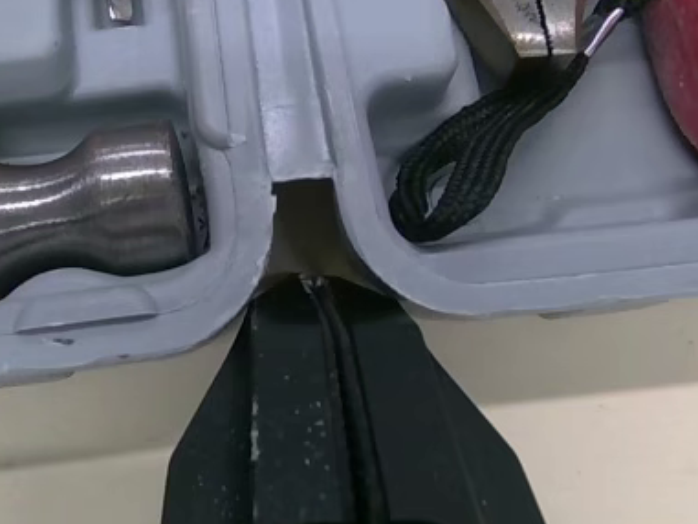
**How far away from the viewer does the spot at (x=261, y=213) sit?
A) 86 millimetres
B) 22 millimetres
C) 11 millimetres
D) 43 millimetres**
A

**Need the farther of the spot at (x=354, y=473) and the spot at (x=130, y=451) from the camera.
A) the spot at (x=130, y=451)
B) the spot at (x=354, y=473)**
A

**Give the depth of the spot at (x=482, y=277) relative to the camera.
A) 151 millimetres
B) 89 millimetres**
B

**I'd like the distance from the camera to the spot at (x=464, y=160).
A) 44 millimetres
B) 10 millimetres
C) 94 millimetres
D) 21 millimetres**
C

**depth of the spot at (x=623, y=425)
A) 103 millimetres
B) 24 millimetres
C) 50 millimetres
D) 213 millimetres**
A

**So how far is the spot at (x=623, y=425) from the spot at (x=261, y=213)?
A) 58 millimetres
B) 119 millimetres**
A

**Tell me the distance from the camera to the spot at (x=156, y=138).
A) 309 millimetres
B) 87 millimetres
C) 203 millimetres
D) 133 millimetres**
B

